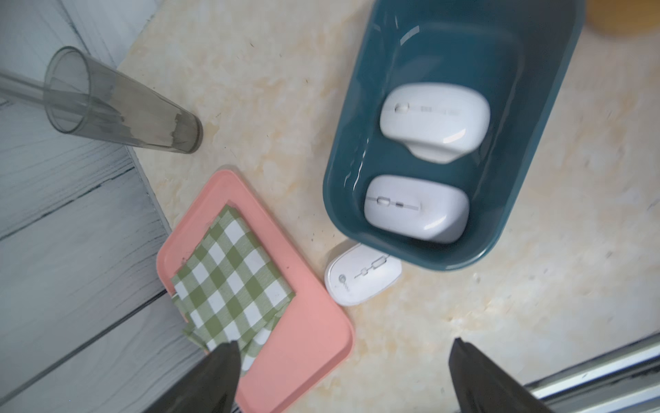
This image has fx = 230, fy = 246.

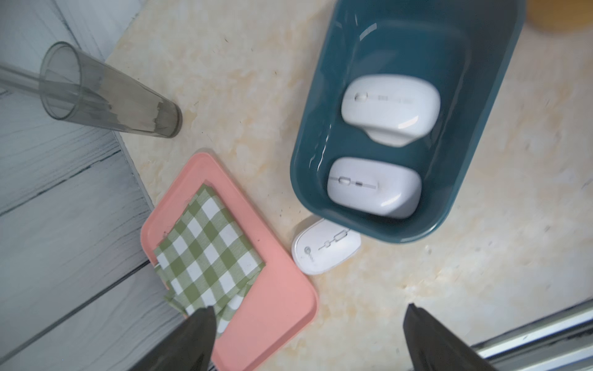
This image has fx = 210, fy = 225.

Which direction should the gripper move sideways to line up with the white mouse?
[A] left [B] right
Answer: [B]
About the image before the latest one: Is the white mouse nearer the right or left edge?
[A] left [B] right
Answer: [B]
